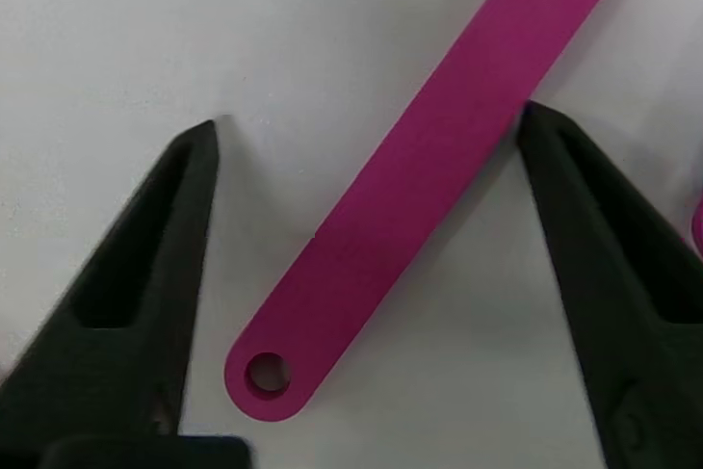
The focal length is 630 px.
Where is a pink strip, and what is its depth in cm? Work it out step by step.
Pixel: (445, 135)
Edge pixels: (401, 115), (477, 171)
Span in the image = √((477 − 401)² + (171 − 115)²) = 94 px
Actual span ≈ 1.7 cm
Depth = focal length × actual span ÷ span in the image = 630 × 1.7 ÷ 94 = 11.4 cm
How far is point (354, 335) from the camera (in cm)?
11.7
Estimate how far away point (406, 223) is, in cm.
11.8
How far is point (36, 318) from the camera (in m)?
0.131
